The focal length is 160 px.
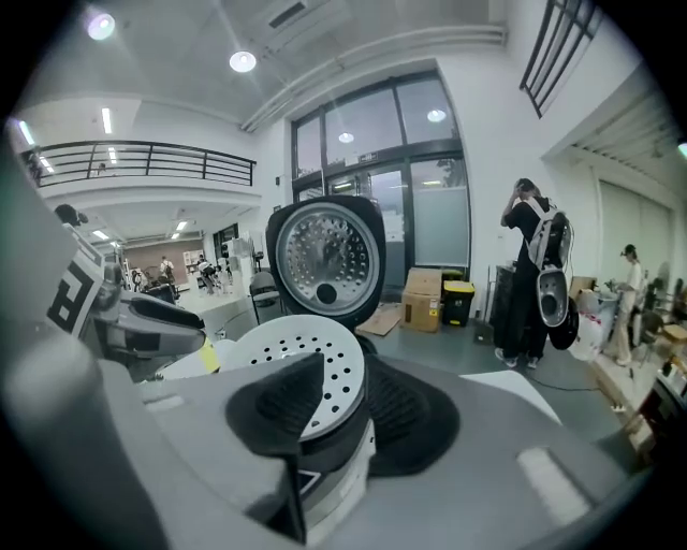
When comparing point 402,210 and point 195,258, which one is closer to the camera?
point 402,210

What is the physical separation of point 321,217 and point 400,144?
3.003 m

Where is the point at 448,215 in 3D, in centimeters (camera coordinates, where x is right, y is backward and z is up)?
(157.9, -217.6, 94.4)

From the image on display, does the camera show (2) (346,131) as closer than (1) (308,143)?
Yes

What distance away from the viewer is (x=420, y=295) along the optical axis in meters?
1.856

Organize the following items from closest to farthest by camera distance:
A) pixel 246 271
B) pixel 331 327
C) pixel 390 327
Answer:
pixel 331 327, pixel 390 327, pixel 246 271

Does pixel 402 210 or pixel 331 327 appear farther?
pixel 402 210

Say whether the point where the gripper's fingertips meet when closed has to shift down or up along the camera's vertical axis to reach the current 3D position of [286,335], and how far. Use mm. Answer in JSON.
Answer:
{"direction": "down", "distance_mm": 46}

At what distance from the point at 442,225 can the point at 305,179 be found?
2889mm

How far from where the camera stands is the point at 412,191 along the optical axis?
234.6cm

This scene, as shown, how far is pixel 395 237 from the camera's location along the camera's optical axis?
2.648m

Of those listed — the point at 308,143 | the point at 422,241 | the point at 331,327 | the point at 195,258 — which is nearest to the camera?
the point at 331,327

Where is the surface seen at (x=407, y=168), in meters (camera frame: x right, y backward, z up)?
(1.006, -2.274, 1.776)

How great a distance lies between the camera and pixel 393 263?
2.766 meters

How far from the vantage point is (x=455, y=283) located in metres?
2.006

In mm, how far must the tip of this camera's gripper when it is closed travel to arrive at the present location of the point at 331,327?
139

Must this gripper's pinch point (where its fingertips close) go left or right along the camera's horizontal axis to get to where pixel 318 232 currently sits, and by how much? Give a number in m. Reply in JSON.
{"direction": "left", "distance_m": 0.047}

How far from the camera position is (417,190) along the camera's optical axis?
231.5cm

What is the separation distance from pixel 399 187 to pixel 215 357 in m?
2.963

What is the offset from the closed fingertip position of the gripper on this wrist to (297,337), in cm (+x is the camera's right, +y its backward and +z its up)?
(-7.4, -15.0, -5.0)

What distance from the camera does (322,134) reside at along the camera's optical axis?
9.144ft

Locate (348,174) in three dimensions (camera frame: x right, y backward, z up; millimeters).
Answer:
(45, -2774, 1931)

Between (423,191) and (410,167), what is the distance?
477 mm

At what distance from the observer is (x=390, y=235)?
2.683m

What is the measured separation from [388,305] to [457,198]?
2.066 metres

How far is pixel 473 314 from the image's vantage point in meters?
2.012

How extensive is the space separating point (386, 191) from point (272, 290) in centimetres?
261.0
